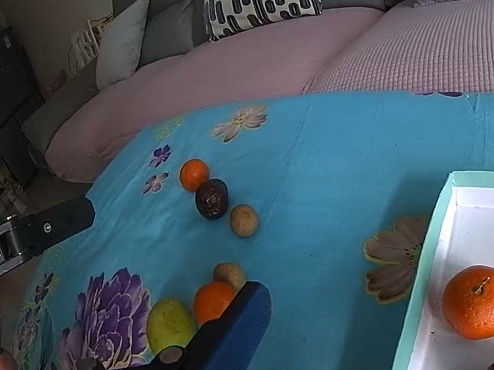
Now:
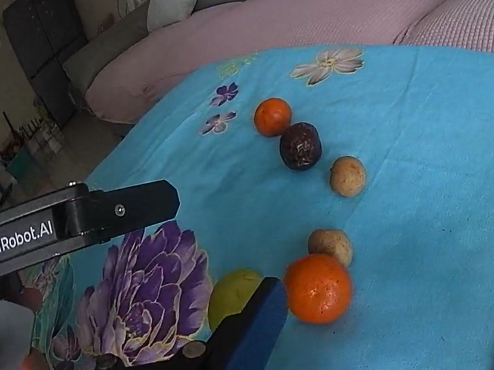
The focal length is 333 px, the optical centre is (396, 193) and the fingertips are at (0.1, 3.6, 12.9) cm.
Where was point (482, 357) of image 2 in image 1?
[334, 352]
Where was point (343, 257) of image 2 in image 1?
[235, 282]
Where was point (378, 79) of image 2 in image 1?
[276, 131]
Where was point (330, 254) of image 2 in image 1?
[225, 281]
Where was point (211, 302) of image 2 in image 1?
[148, 325]
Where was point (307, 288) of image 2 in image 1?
[206, 306]
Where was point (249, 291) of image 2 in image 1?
[171, 313]
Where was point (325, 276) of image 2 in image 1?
[219, 296]
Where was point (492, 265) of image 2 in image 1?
[346, 279]
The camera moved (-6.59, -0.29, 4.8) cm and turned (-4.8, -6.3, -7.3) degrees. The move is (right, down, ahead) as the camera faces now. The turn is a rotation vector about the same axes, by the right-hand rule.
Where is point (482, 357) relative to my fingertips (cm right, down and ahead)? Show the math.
Same point in image 1: (334, 352)
Lens distortion: too large to triangulate
Depth ≈ 13.5 cm
Right of the camera ≈ 3.9 cm
Down from the camera ≈ 7.5 cm
From the fingertips = (right, down, depth) - fingertips = (3.9, 7.5, 13.5) - (0.1, 3.6, 12.9) = (3.8, 3.9, 0.6) cm
Would closing now pinch that exact spot? no
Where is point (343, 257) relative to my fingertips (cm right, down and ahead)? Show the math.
Same point in image 1: (235, 282)
Lens distortion: too large to triangulate
Depth ≈ 17.5 cm
Right of the camera = (x - centre x) × depth / focal length = (343 - 396) × 17.5 / 333 = -2.8 cm
Down from the camera = (y - centre y) × depth / focal length = (257 - 193) × 17.5 / 333 = 3.4 cm
From the fingertips = (right, down, depth) - fingertips = (-2.8, 3.4, 17.5) - (0.1, 3.6, 12.9) = (-2.9, -0.2, 4.6) cm
Would closing now pinch that exact spot? no
